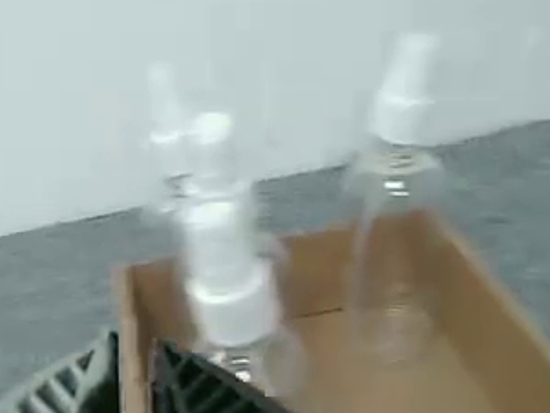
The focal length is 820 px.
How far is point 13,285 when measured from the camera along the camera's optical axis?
0.455 m

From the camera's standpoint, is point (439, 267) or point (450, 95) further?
point (450, 95)

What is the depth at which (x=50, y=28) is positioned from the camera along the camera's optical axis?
1.495ft

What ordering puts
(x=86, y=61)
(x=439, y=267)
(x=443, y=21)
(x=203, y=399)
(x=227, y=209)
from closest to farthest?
(x=203, y=399), (x=227, y=209), (x=439, y=267), (x=86, y=61), (x=443, y=21)

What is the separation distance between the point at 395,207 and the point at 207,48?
18.5cm

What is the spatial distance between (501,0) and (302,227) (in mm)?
190

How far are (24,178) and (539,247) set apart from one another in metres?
0.299

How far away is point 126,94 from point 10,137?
0.244 feet

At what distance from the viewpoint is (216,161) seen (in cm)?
26.3

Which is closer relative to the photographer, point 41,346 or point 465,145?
point 41,346

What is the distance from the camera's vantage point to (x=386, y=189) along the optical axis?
13.66 inches

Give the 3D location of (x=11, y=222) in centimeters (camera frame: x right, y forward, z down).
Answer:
(-16.5, 50.4, 1.0)

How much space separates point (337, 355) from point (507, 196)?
17.2cm

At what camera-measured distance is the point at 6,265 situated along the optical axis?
0.474 m

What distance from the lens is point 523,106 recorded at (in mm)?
572

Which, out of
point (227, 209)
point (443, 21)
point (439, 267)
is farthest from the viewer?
point (443, 21)

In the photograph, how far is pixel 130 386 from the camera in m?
0.298

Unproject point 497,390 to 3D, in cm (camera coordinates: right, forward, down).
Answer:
(9.2, 35.3, 7.7)

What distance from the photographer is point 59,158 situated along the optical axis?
19.47 inches

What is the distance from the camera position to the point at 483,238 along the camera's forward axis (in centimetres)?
46.4

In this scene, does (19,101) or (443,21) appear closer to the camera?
(19,101)

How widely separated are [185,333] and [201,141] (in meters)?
0.165

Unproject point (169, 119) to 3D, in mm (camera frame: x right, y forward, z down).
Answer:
(-41, 314, -33)
